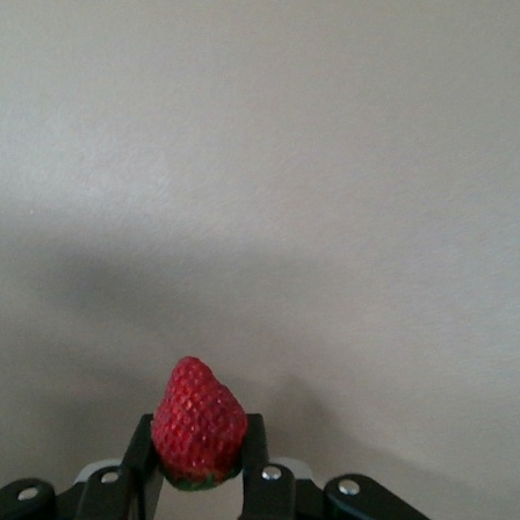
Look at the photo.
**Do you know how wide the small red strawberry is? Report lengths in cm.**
3.0

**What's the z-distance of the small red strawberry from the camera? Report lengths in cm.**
13.6

